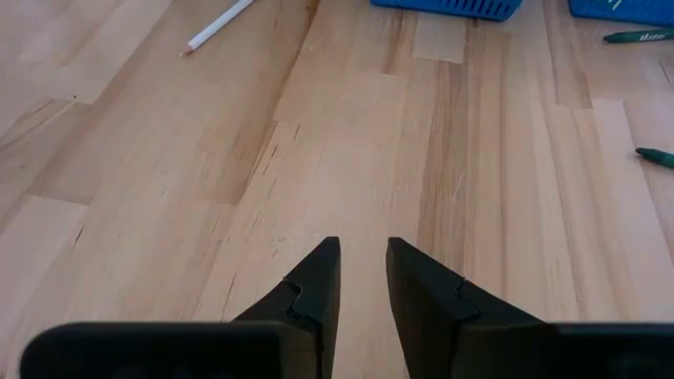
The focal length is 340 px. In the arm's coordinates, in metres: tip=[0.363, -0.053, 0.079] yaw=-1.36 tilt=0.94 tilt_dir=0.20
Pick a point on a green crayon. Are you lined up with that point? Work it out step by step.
Green crayon: pixel (658, 157)
Going straight down, the gripper lands at: (351, 314)
Error right in the picture ~ 0.207 m
Error up in the picture ~ 0.099 m
Picture right, in the arm's axes = (cos(yaw), sin(yaw)) = (cos(-1.36), sin(-1.36)) = (0.209, -0.978)
Picture up, in the arm's axes = (-sin(yaw), cos(yaw)) = (0.978, 0.209)
Move = error right * picture right + error up * picture up = 0.207 * (0.209, -0.978) + 0.099 * (0.978, 0.209) = (0.140, -0.182) m
New position = tip + move = (0.363, -0.053) + (0.140, -0.182) = (0.503, -0.235) m
Distance to move = sqrt(0.140**2 + (-0.182)**2) = 0.230 m
Lined up (within 0.02 m)? 0.230 >= 0.02, so no
